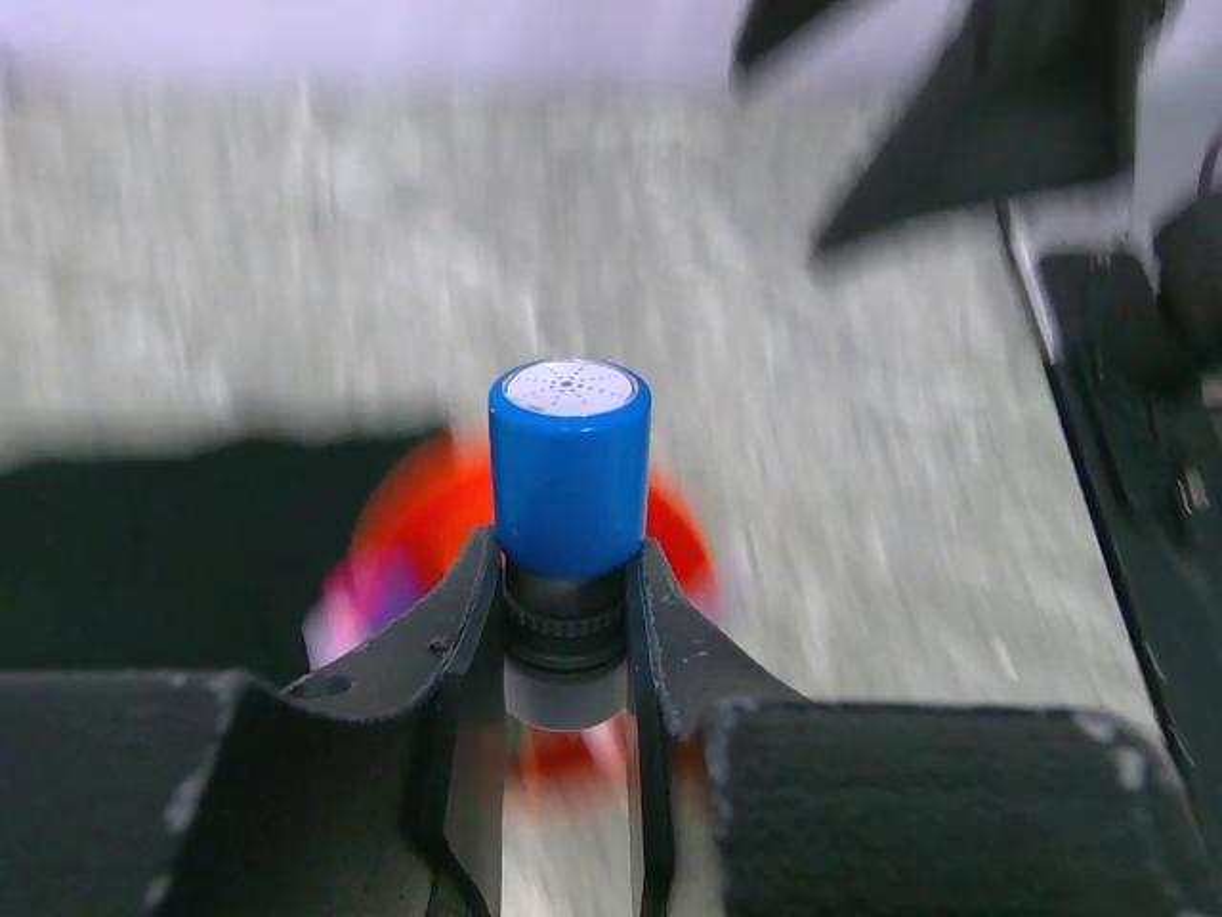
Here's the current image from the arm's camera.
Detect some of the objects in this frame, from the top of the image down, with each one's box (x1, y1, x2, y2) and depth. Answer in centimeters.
1. black mat: [0, 428, 435, 684], 37.0 cm
2. orange bowl: [351, 434, 716, 795], 33.1 cm

